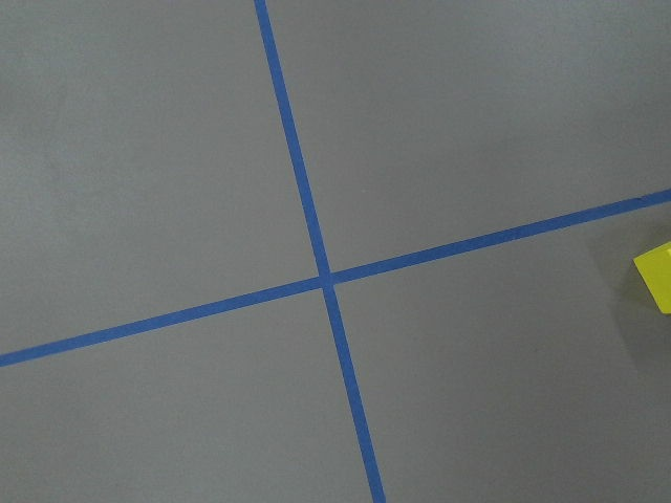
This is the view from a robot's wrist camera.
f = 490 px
[request] Find the depth of the spot at 394,257.
[reply] From the lens, the spot at 394,257 is about 40.2cm away.
[request] Need depth of the spot at 587,64 from the camera.
[reply] In camera coordinates, the spot at 587,64 has a depth of 41.1cm.
[request] Estimate depth: the spot at 354,64.
[reply] In camera coordinates, the spot at 354,64 has a depth of 42.0cm.
